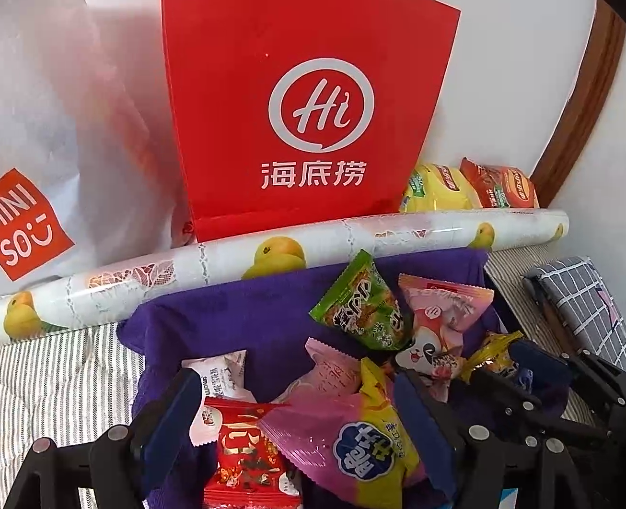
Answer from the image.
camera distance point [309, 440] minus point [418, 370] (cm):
-4.7
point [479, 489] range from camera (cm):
4.4
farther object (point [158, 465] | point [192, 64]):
point [192, 64]
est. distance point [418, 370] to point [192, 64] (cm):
25.6
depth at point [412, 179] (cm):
34.6
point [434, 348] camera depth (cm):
18.4
